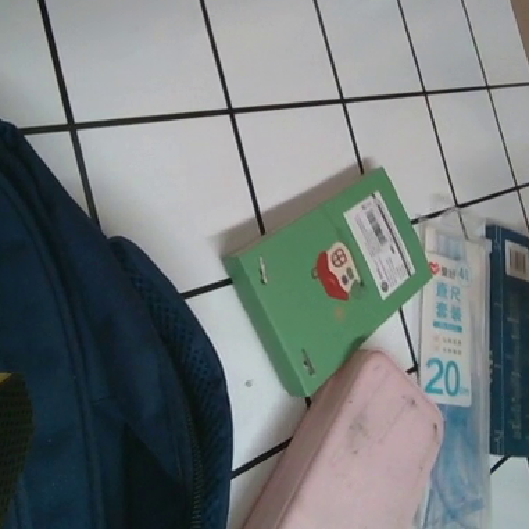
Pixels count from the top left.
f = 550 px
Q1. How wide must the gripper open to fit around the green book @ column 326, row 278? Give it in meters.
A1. 0.089 m

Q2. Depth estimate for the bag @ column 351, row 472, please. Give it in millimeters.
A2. 308 mm

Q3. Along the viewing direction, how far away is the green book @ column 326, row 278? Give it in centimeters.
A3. 33.9 cm

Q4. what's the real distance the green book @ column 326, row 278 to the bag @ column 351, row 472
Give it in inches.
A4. 4.4 in

